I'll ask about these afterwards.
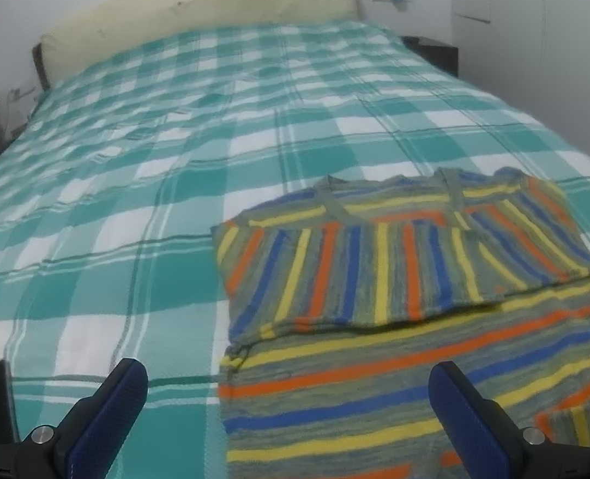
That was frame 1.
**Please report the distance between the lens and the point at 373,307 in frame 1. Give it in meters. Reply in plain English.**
That's 0.265 meters.

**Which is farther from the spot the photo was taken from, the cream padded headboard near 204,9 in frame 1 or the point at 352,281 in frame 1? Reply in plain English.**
The cream padded headboard near 204,9 in frame 1 is further.

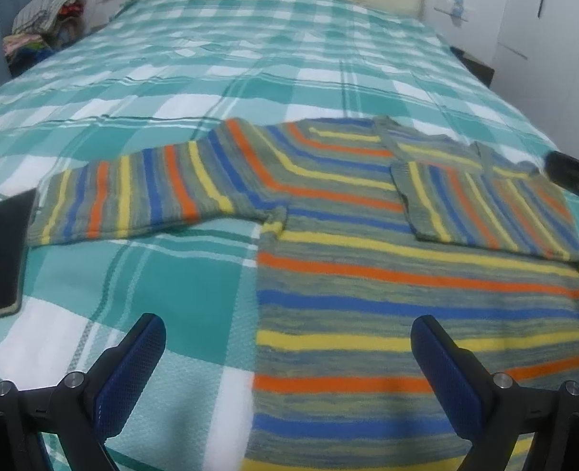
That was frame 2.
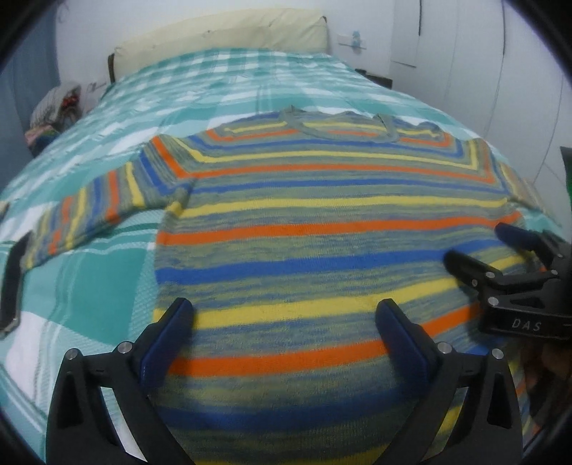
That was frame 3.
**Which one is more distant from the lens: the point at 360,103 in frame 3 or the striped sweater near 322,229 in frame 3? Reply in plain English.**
Probably the point at 360,103 in frame 3.

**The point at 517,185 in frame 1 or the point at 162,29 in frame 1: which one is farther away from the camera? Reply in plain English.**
I think the point at 162,29 in frame 1.

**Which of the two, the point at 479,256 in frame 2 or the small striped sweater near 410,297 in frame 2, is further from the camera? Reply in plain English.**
The point at 479,256 in frame 2 is the more distant one.

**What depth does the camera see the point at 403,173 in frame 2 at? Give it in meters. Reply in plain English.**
Close to 0.287 meters.

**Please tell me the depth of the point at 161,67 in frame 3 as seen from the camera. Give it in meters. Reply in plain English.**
I'd say 0.956 meters.

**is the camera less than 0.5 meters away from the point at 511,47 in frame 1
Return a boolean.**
false

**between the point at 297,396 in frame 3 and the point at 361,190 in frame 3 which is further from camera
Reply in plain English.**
The point at 361,190 in frame 3, by depth.

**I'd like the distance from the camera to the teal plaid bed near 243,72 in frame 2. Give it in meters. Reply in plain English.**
0.463 meters or so.

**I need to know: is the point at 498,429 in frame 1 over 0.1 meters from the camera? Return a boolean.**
false

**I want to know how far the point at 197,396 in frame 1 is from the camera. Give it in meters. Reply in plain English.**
I'd estimate 0.222 meters.

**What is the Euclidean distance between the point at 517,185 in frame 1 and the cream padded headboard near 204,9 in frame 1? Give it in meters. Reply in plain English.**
Roughly 1.512 meters.

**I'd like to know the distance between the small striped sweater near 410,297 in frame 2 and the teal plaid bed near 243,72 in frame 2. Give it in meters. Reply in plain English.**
0.459 meters or so.

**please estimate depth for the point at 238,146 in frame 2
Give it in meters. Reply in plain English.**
Approximately 0.288 meters.

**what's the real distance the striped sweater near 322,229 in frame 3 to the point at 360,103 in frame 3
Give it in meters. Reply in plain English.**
It comes to 0.367 meters.

